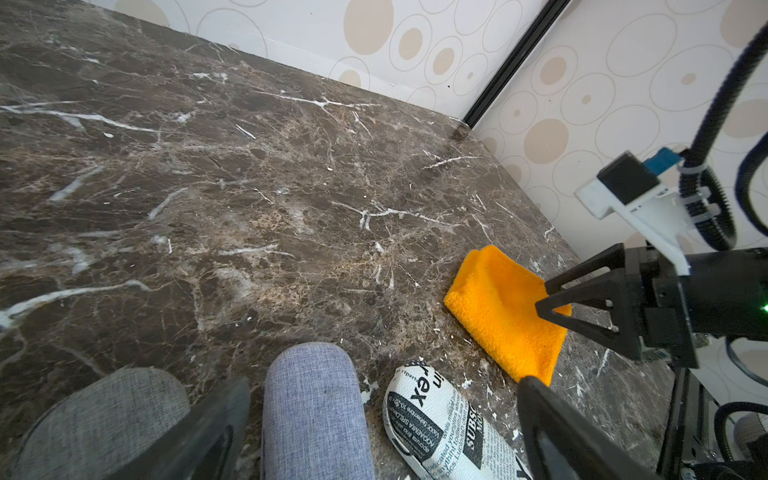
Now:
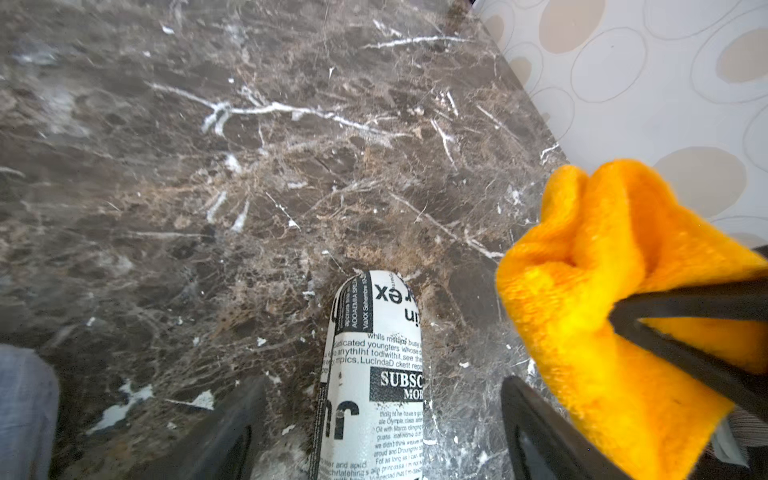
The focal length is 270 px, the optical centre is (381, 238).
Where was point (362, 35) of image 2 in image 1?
[420, 160]
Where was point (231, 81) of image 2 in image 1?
[365, 196]
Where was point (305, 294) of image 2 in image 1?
[435, 330]
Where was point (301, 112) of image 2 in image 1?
[402, 213]
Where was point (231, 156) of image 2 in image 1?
[377, 243]
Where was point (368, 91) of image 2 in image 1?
[433, 197]
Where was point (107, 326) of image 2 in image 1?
[349, 344]
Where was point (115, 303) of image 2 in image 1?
[349, 331]
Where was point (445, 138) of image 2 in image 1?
[483, 226]
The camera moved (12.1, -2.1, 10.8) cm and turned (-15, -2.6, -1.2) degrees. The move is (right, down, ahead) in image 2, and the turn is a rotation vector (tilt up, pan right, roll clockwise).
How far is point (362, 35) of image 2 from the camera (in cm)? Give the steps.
In image 1: (420, 160)
Lens distortion: small, but non-square pixels can throw off triangulation
Depth ≈ 33.2 cm
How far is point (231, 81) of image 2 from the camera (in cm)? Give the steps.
In image 1: (365, 196)
Lens distortion: small, but non-square pixels can throw off triangulation
Depth ≈ 22.2 cm
